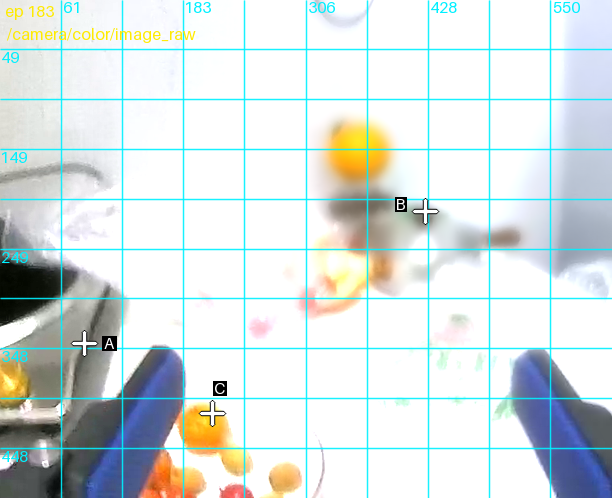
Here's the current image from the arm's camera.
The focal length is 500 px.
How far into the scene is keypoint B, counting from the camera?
Close to 646 millimeters.

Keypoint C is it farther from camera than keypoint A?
no

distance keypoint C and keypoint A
About 163 millimeters, straight-line.

